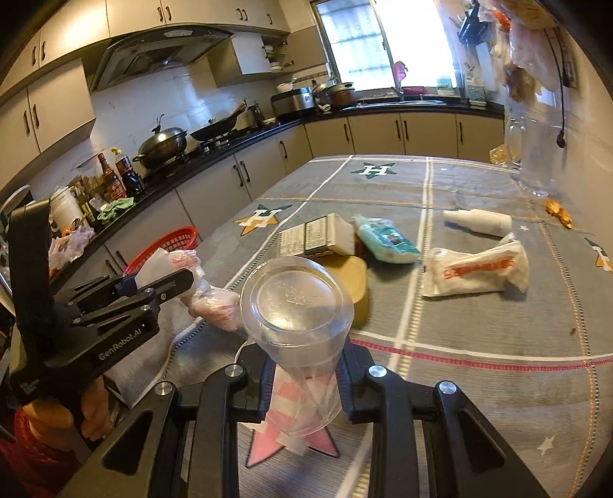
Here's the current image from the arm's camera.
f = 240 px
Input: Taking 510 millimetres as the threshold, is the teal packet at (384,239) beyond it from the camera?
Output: no
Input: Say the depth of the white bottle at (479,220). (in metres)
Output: The depth is 0.231 metres.
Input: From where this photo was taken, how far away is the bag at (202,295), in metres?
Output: About 0.197 metres from the camera.
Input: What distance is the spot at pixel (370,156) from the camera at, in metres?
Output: It's about 0.558 metres away.
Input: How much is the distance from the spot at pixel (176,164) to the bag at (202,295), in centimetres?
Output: That's roughly 121.5 centimetres.
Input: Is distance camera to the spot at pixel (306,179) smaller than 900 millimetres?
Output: yes
